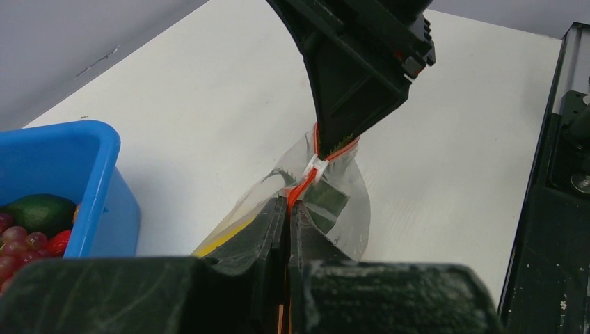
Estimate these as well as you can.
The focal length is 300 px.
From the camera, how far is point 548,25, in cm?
Roughly 58.2 cm from the viewpoint.
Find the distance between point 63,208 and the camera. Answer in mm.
341 mm.
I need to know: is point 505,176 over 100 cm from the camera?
No.
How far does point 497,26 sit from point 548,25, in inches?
Close to 3.8 in.
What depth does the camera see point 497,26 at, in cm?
That's 58.3 cm.
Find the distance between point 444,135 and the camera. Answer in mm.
It's 434 mm away.
